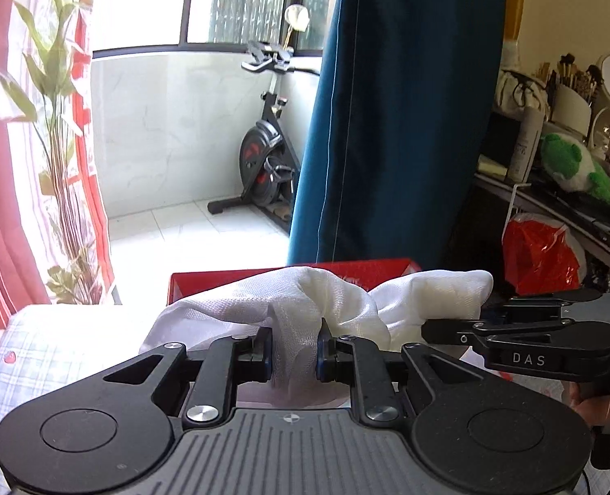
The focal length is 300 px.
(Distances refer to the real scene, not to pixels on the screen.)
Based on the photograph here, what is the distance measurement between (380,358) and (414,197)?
430 mm

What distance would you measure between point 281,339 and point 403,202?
1.355 feet

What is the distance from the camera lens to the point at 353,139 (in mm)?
400

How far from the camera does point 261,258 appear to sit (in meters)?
1.47

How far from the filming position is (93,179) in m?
0.70

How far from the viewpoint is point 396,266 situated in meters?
0.39

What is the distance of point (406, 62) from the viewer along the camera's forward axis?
1.149ft

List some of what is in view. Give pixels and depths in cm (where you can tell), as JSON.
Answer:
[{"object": "white mesh cloth", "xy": [310, 298]}, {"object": "dark blue curtain", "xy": [400, 119], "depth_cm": 39.9}, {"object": "red strawberry box", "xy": [371, 267], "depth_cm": 37.9}, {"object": "red plastic bag", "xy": [542, 258], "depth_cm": 36.0}]

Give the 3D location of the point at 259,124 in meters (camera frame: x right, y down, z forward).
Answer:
(-0.250, -0.690, 1.595)

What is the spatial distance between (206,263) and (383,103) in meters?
1.18

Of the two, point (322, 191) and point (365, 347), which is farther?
point (322, 191)

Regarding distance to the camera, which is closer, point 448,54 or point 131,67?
point 448,54

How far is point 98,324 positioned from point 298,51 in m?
2.04

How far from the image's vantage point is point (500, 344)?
142 mm

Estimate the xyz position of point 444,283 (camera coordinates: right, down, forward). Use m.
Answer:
(0.089, 0.022, 0.179)

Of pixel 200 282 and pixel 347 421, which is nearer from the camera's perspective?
pixel 347 421

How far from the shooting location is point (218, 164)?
6.274 feet

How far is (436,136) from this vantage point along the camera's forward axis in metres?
0.41
